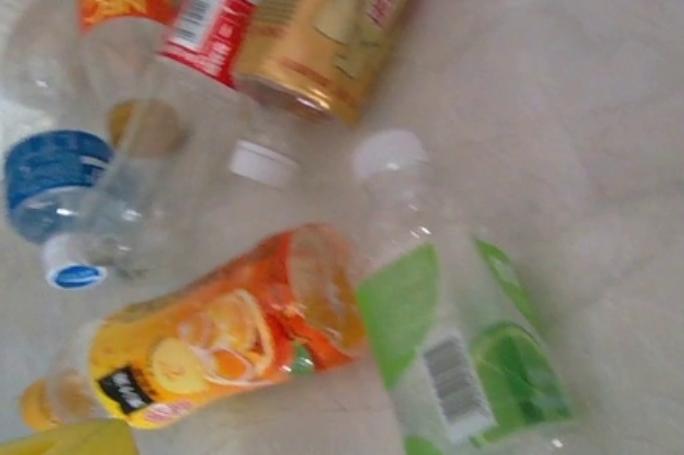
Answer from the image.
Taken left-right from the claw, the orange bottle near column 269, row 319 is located 67 millimeters to the left.
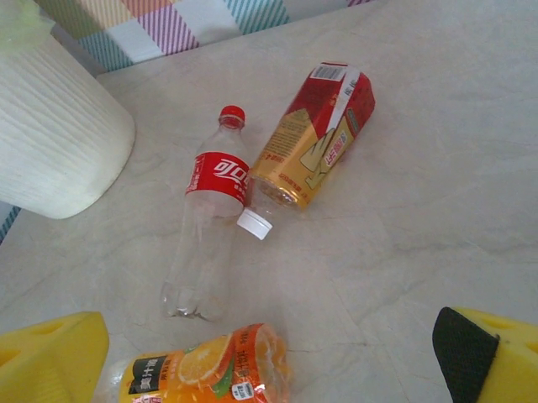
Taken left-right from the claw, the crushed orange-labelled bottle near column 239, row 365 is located 19 millimeters to the left.
